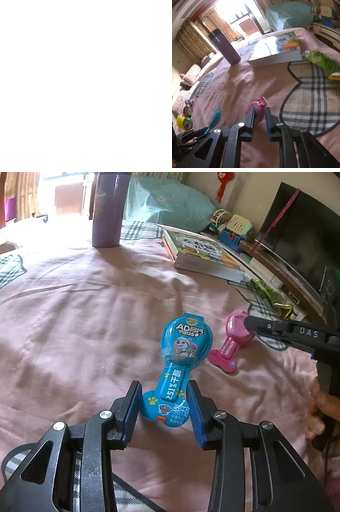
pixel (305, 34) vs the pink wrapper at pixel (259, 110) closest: the pink wrapper at pixel (259, 110)
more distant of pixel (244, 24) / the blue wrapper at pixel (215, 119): pixel (244, 24)
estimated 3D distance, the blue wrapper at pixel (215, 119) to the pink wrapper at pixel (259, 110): 0.100m
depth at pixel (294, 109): 0.119m
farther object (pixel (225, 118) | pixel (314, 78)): pixel (225, 118)
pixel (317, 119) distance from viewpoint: 0.087m
